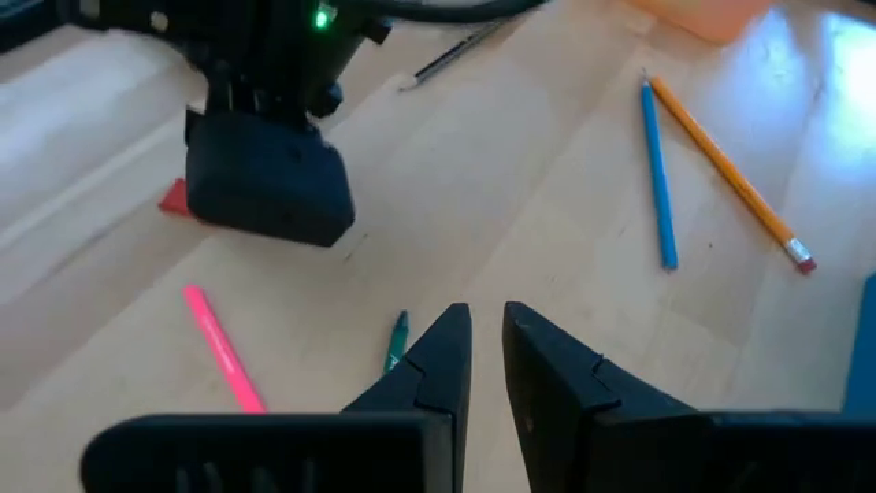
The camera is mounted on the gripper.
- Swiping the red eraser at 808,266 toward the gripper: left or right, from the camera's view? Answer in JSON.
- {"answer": "left"}
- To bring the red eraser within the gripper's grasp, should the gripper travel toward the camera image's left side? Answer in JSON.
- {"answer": "no"}
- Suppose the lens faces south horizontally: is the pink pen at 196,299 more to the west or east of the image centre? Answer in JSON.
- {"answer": "east"}
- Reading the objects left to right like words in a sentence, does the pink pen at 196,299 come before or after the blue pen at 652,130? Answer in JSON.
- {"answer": "before"}
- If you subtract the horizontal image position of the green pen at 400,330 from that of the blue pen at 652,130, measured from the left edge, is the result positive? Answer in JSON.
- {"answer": "yes"}
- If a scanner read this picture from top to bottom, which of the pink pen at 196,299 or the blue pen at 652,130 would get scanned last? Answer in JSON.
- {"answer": "the pink pen"}
